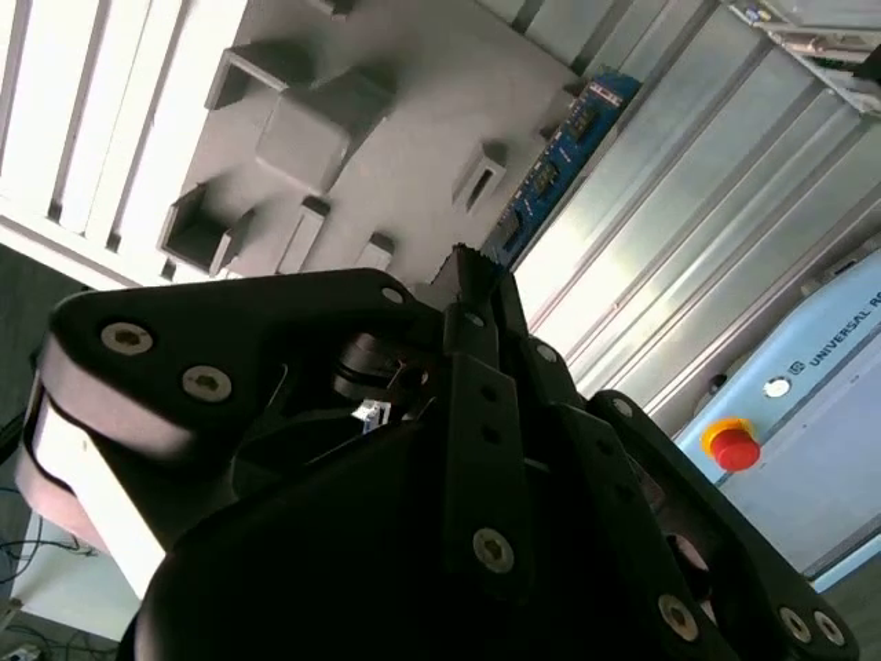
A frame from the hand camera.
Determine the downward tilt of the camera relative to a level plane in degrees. 58 degrees
